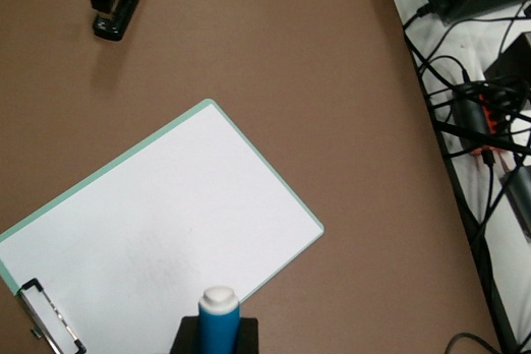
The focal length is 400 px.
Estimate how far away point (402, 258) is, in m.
0.464
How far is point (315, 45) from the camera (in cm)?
54.5
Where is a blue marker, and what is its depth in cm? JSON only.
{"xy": [219, 302], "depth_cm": 15.0}
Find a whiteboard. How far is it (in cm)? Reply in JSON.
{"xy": [189, 214], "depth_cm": 45.3}
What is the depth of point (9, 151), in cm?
45.6
